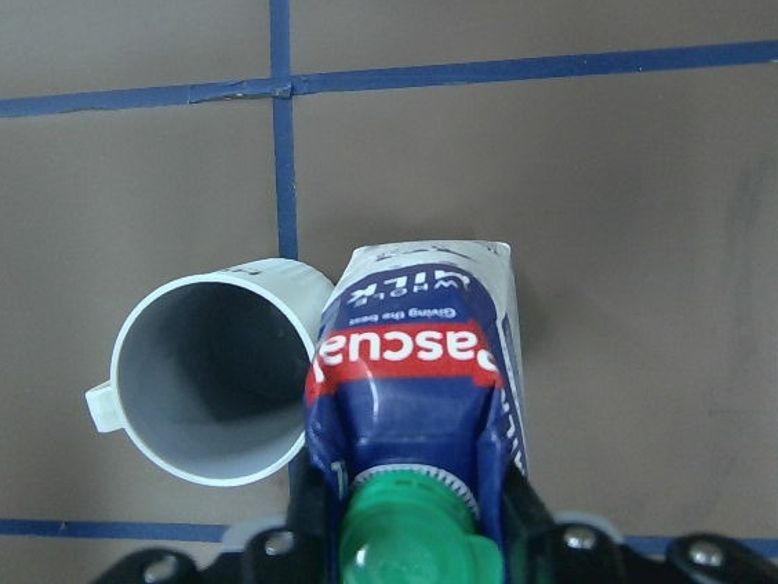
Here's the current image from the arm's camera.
### distance from fingertips to the cup @ [211, 355]?
18.9 cm

### Q: how far are the fingertips from the green cap @ [407, 528]?
3.1 cm

